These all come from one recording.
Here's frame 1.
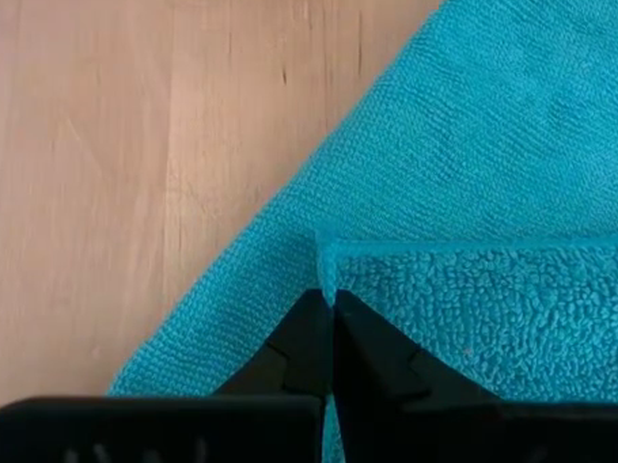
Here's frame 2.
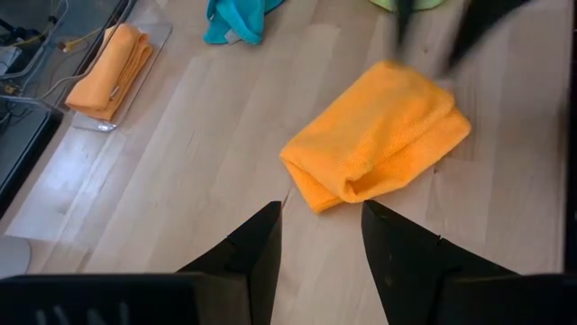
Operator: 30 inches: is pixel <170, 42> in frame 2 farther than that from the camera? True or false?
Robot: False
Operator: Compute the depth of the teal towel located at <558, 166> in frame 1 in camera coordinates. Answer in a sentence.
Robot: The teal towel located at <558, 166> in frame 1 lies at roughly 5.1 inches from the camera.
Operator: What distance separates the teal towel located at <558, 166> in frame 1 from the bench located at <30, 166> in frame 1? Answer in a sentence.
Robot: The distance from the teal towel located at <558, 166> in frame 1 to the bench located at <30, 166> in frame 1 is 6.0 inches.
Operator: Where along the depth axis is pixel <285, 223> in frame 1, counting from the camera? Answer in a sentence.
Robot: The distance between the lens and pixel <285, 223> in frame 1 is 4.7 inches.
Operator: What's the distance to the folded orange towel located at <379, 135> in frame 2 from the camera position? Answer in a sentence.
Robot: The folded orange towel located at <379, 135> in frame 2 sits 10.4 inches from the camera.
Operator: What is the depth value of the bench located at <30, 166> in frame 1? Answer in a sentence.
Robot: The z-distance from the camera to the bench located at <30, 166> in frame 1 is 4.8 inches.
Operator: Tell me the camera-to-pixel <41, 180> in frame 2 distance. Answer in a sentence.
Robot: From the lens, pixel <41, 180> in frame 2 is about 19.0 inches away.
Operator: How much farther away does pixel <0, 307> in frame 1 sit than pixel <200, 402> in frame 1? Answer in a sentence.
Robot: Pixel <0, 307> in frame 1 is more remote from the camera than pixel <200, 402> in frame 1 by 3.1 inches.
